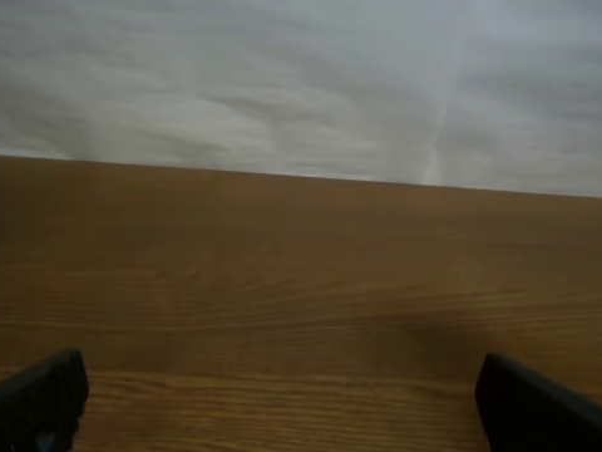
The range from the camera to the spot at x=201, y=77 is 57 centimeters.
The segment joining the spot at x=312, y=193 and the spot at x=454, y=384 has a length of 34 centimeters.
Of the spot at x=217, y=305 and the spot at x=533, y=57, nearest the camera position is the spot at x=217, y=305.
Comparing the spot at x=312, y=193 and the spot at x=454, y=384, the smaller distance from the camera belongs to the spot at x=454, y=384.
From the lens, the spot at x=354, y=210 is about 57 centimeters away.
